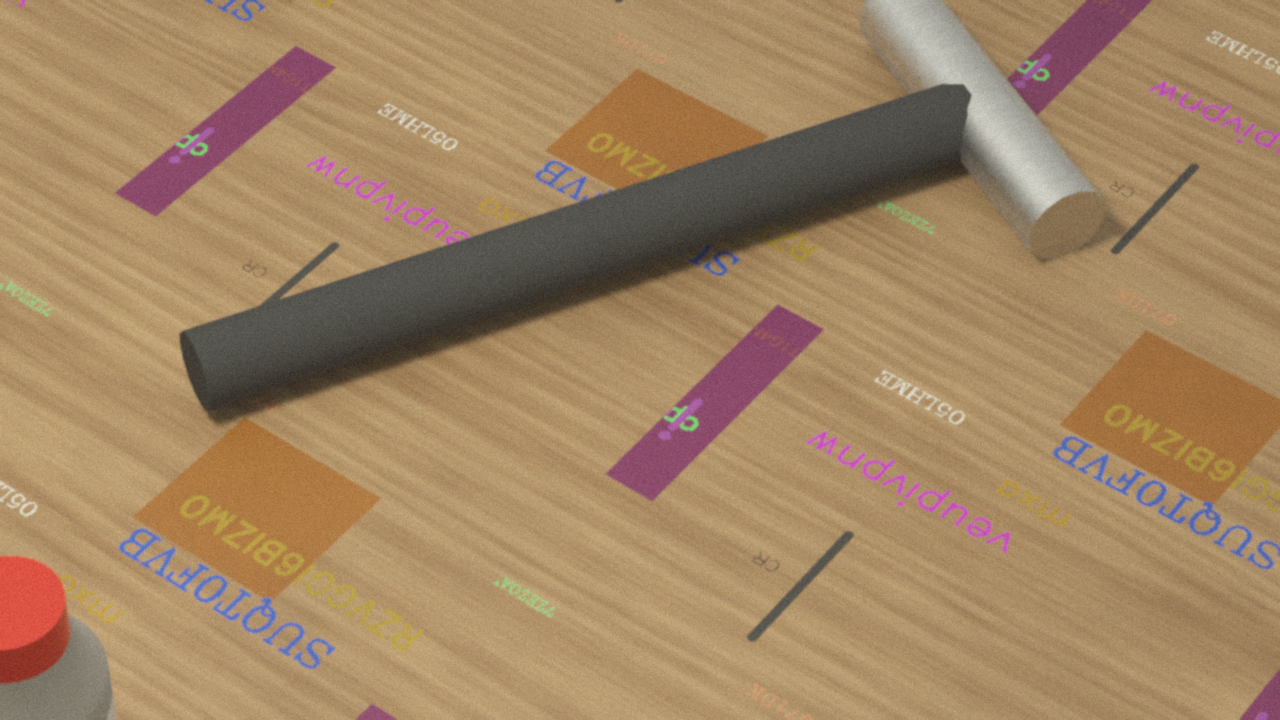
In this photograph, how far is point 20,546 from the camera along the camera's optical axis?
1.021 meters

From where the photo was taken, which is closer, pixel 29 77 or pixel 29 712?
pixel 29 712

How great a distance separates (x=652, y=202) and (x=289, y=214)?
11.6cm

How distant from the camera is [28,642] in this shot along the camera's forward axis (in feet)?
2.876

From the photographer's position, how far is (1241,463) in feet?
3.439

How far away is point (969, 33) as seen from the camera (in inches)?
45.10

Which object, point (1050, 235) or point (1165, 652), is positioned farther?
point (1050, 235)

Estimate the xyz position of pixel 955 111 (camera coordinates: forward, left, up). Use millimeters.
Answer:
(1115, -98, 77)

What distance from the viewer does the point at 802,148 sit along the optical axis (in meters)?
1.100

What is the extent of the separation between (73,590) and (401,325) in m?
0.126

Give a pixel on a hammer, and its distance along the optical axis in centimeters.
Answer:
(681, 214), 108.5 centimeters

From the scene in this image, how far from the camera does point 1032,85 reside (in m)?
1.159

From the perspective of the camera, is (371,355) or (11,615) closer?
(11,615)

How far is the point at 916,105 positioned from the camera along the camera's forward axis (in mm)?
1114

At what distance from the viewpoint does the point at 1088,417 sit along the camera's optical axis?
106.0 centimetres

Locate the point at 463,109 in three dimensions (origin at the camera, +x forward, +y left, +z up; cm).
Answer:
(114.8, 5.6, 8.0)

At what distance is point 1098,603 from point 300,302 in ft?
0.809

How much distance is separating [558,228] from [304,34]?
14.4 cm
